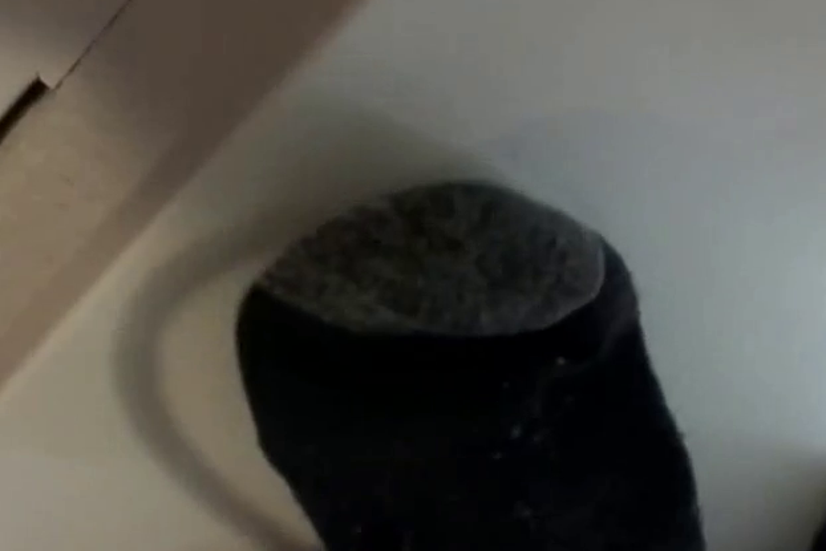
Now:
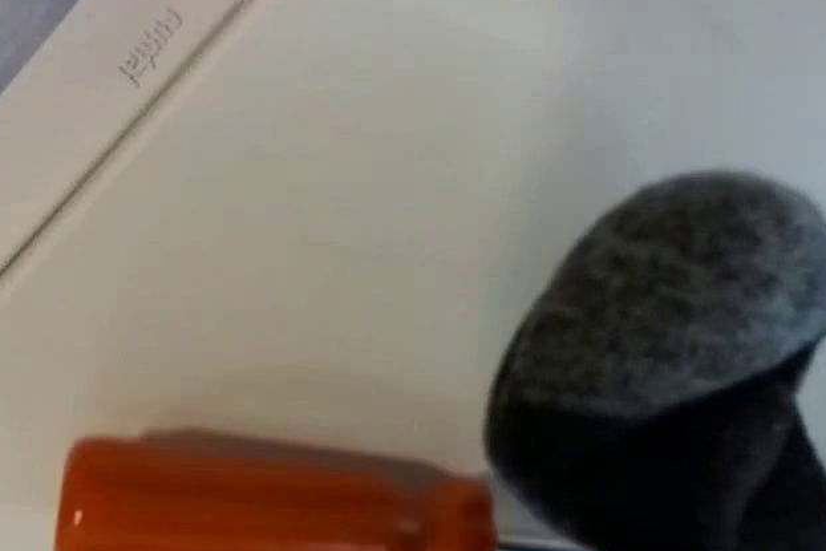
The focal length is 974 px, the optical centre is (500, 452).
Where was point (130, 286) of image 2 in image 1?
[16, 507]
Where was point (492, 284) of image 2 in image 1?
hidden
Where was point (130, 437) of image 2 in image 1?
out of view
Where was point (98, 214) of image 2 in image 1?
out of view
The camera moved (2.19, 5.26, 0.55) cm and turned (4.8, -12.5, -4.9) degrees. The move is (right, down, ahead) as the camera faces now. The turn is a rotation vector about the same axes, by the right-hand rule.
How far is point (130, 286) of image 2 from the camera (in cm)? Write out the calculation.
Same point in image 1: (16, 507)
Lens distortion: small
With the camera's turn undone = (16, 507) rotated by (-4.8, 12.5, 4.9) degrees = (250, 552)
Parallax in y = 552 - 286 = 266 px
Pixels from centre = 552 - 452 = 100 px
Depth = (focal length · move down - pixels from centre · move ahead) / parallax = (974 · 5.26 - 100 · 0.55) / 266 = (5123.24 - 55) / 266 = 5068.24 / 266 = 19.1 cm
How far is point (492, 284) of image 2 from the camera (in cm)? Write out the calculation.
Same point in image 1: hidden, so can't triangulate
Estimated depth ≈ 20.9 cm
